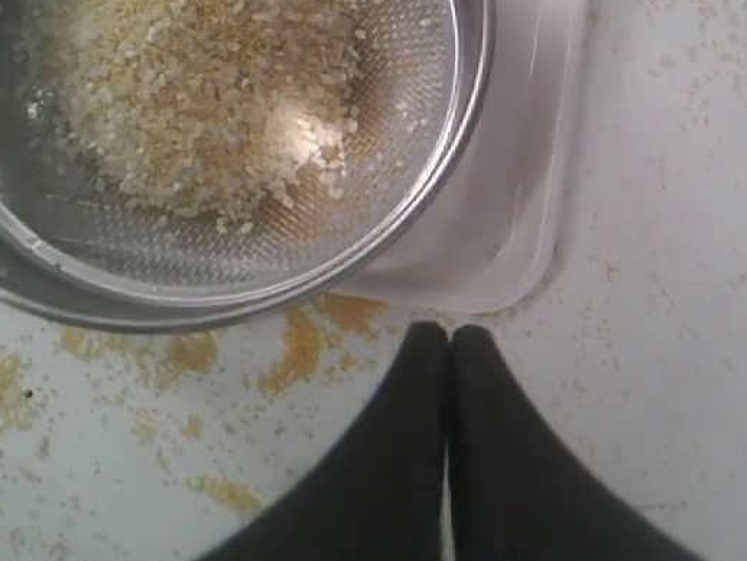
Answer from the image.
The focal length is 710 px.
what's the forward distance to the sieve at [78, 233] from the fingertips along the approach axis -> 14 cm ahead.
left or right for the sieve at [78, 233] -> Left for the sieve at [78, 233].
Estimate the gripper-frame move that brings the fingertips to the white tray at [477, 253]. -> It's 1 cm to the right, 4 cm down and 17 cm forward in the gripper's frame.
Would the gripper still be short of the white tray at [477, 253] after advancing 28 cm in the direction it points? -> no
